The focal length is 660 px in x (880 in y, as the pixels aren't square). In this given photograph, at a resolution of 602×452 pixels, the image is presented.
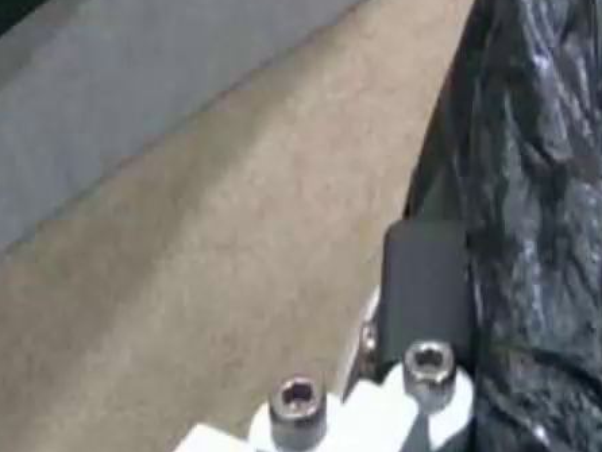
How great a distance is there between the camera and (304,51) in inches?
28.22

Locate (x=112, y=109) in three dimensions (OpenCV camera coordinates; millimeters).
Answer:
(-151, -73, 582)

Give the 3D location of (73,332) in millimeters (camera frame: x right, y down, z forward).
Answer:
(-171, 61, 553)

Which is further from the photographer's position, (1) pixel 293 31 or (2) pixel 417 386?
(1) pixel 293 31

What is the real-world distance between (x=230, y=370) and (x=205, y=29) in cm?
23.1

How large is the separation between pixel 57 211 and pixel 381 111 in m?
0.31

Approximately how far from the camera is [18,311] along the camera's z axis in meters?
0.56

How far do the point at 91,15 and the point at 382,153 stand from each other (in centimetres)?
27.6

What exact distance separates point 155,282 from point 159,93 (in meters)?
0.13

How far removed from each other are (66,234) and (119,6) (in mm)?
156

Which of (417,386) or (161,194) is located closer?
(417,386)

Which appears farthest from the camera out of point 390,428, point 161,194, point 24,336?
point 161,194

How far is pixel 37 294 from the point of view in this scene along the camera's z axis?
1.865 feet

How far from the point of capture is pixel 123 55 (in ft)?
1.84

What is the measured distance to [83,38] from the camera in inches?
20.61

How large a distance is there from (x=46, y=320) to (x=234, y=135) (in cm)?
20.6

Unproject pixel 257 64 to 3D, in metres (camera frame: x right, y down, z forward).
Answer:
(-0.040, -0.124, 0.686)

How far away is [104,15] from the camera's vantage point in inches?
20.81

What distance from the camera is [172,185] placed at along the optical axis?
0.63 m

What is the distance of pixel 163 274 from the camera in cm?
58.2

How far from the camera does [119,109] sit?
1.928 ft

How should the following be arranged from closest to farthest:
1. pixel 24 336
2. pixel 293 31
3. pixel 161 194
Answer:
pixel 24 336 → pixel 161 194 → pixel 293 31
